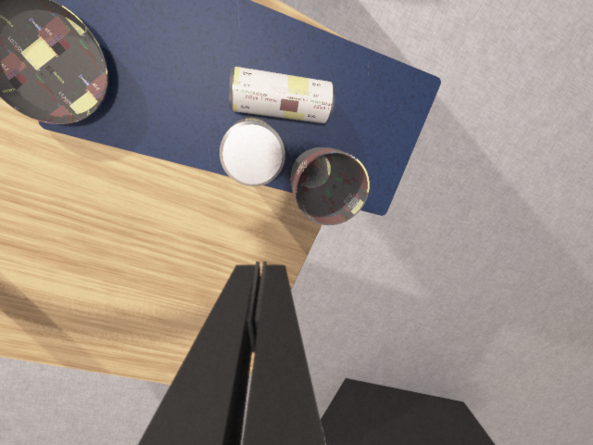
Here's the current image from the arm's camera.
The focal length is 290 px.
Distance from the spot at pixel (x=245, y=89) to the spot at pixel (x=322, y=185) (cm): 18.4
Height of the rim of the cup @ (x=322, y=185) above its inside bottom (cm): 11.7
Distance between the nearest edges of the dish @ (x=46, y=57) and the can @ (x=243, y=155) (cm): 14.9
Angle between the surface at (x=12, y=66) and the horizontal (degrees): 0
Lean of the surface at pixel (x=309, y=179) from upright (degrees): 90
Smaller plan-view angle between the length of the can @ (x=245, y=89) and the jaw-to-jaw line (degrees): 7
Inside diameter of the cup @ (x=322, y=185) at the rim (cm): 8.7
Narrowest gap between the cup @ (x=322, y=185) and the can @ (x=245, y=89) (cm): 3.3
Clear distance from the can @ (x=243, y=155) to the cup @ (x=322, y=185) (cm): 1.9
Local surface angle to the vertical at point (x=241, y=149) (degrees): 90
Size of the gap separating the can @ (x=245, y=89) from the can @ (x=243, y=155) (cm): 0.5
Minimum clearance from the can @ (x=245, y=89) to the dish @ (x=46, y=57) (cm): 14.4
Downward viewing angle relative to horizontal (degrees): 67
